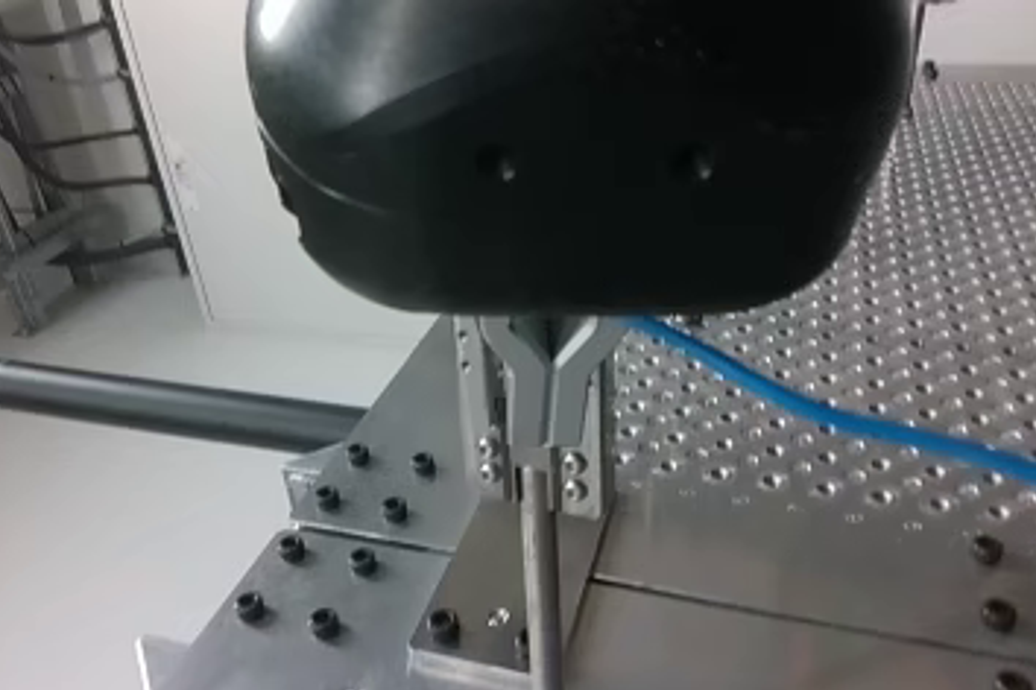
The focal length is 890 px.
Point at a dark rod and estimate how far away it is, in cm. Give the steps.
Position in the image: (197, 413)
Opposite edges: (99, 423), (105, 376)
Apparent span = √((105 − 99)² + (423 − 376)²) = 47 px
Physical span ≈ 2.7 cm
Distance = focal length × physical span / apparent span = 890 × 2.7 / 47 = 51.1 cm
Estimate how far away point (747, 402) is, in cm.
40.3
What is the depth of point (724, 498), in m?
0.35
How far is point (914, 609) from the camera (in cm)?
29.6
